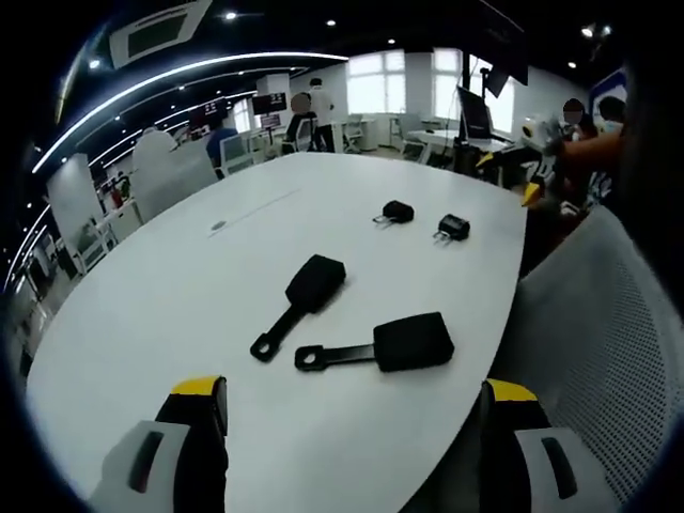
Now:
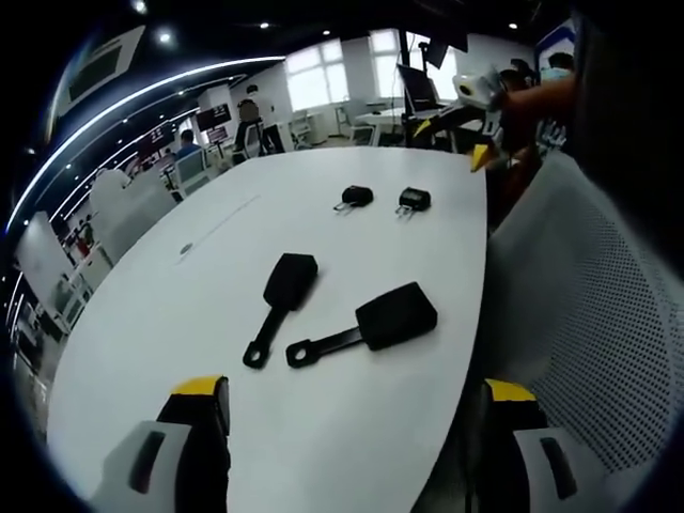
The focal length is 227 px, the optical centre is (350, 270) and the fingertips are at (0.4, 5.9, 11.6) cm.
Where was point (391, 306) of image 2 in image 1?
[410, 332]
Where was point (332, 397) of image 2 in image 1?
[332, 406]
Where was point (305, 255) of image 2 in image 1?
[335, 261]
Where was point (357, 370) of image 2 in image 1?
[364, 385]
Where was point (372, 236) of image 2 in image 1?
[405, 256]
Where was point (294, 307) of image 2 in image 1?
[314, 309]
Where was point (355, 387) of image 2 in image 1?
[357, 402]
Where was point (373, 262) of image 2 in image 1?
[401, 282]
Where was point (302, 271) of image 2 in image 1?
[329, 276]
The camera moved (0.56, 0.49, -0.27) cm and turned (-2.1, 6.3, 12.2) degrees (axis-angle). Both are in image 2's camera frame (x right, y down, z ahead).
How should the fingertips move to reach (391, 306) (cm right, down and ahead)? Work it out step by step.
Same point in image 1: (410, 332)
Lens distortion: small
With the camera's turn undone = (410, 332) rotated by (2.1, -6.3, -12.2) degrees = (394, 311)
Parallax in y = 311 − 306 = 5 px, too small to triangulate
Depth by eye ≈ 22.3 cm
Right of the camera ≈ 4.1 cm
Down from the camera ≈ 3.7 cm
Offset = (right, down, depth) − fingertips = (4.1, 3.7, 22.3) − (0.4, 5.9, 11.6) = (3.7, -2.2, 10.7) cm
Would closing now pinch that exact spot? no
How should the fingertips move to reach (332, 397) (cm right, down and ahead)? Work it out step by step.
Same point in image 1: (332, 406)
Lens distortion: too large to triangulate
Depth by eye ≈ 19.3 cm
Right of the camera ≈ -1.7 cm
Down from the camera ≈ 12.1 cm
Offset = (right, down, depth) − fingertips = (-1.7, 12.1, 19.3) − (0.4, 5.9, 11.6) = (-2.1, 6.2, 7.7) cm
Would closing now pinch that exact spot? no
